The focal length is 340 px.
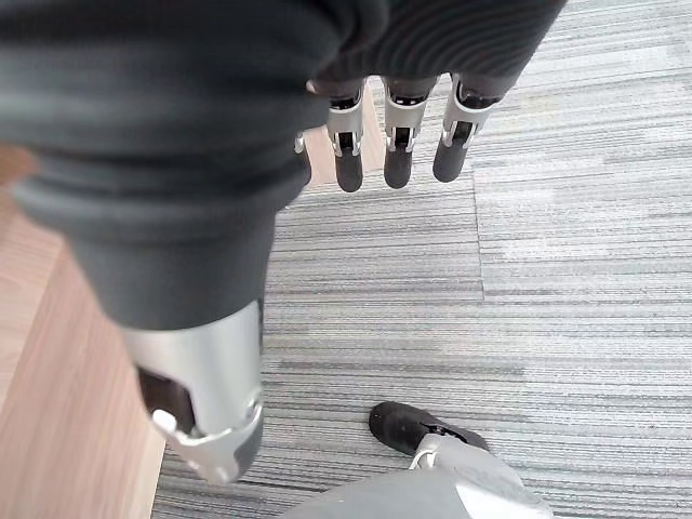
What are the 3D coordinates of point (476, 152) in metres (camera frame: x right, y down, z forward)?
(0.278, -0.235, 0.650)

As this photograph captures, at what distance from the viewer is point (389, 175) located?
7.64 inches

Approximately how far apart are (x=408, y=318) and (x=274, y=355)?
0.235 m

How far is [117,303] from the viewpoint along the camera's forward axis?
6.1cm

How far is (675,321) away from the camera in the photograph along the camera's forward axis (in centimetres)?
48.0

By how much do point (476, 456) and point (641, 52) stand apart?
2.743ft

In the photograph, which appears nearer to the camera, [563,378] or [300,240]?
[563,378]

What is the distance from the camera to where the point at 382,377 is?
21.13 inches

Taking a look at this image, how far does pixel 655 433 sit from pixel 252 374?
60.7 cm

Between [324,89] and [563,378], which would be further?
[563,378]

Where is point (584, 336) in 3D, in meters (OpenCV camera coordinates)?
(0.371, 0.087, 0.499)

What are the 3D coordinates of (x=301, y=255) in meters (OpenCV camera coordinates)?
(-0.054, -0.040, 0.648)

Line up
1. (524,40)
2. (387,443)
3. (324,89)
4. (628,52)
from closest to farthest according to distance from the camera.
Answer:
(524,40) < (324,89) < (387,443) < (628,52)

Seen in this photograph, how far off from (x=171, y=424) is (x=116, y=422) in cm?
54.8

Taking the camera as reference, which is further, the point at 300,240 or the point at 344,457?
the point at 300,240

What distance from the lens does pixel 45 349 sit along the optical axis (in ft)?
1.478

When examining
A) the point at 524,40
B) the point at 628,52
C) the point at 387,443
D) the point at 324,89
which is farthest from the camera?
the point at 628,52

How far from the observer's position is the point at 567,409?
1.556 feet

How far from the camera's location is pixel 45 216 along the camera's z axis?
52 mm

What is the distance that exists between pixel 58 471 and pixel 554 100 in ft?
3.280

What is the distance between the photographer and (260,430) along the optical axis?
9.1 cm

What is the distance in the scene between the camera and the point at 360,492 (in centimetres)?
16.5

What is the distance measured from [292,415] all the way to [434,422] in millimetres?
217
